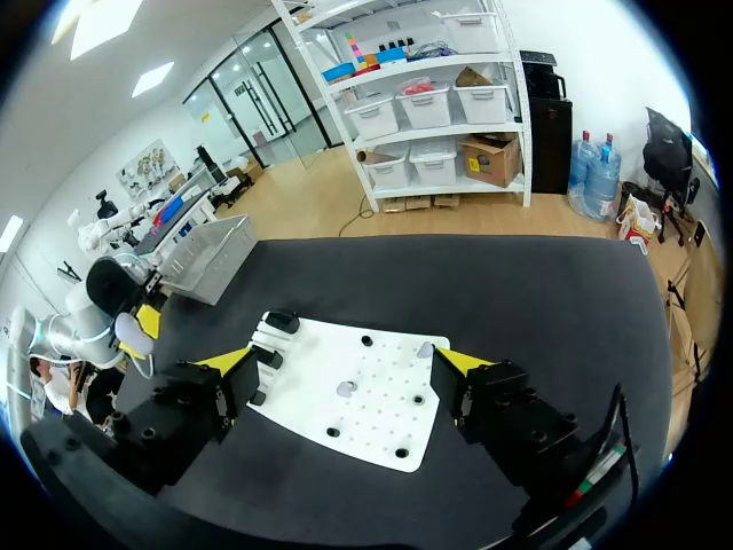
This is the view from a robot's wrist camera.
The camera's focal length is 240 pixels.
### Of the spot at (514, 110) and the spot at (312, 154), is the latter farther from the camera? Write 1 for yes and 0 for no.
1

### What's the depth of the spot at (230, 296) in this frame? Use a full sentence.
The spot at (230, 296) appears at a camera distance of 0.5 m.

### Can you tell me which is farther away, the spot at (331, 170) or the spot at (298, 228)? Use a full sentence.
Given the spot at (331, 170) and the spot at (298, 228), the farther one from the lens is the spot at (331, 170).

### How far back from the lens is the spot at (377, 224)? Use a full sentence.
In camera coordinates, the spot at (377, 224) has a depth of 1.7 m.

